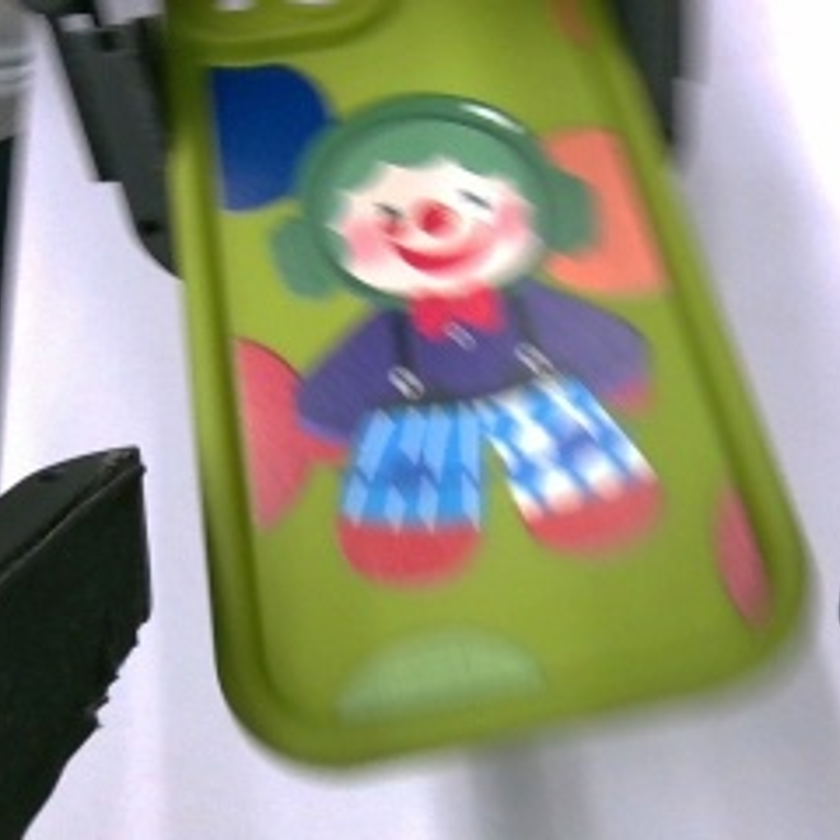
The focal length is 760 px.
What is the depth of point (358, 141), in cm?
12.3
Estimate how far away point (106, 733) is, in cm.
17.0
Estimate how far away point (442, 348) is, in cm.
10.9
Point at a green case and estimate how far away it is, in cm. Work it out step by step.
Position in the image: (505, 540)
Opposite edges: (197, 388), (723, 334)
Apparent span = sqrt((723 - 197)**2 + (388 - 334)**2) = 529 px
True span ~ 7.6 cm
Depth = focal length * true span / apparent span = 760 * 7.6 / 529 = 10.9 cm
